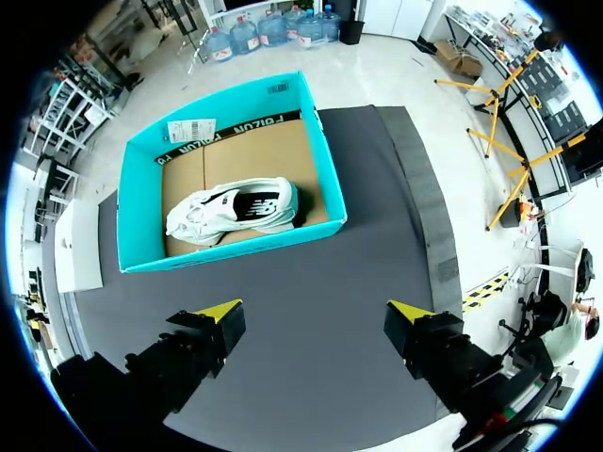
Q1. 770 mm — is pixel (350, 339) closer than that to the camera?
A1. Yes.

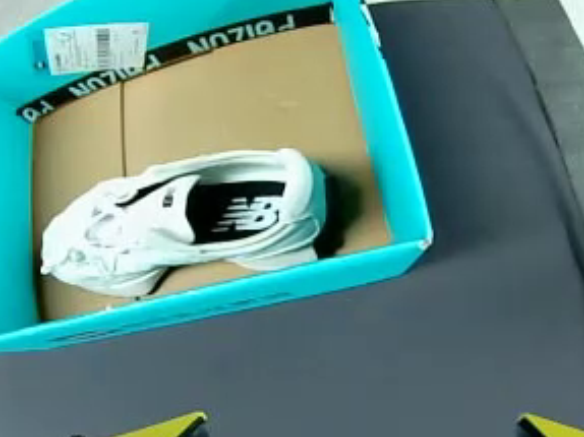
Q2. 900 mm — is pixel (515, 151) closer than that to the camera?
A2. Yes.

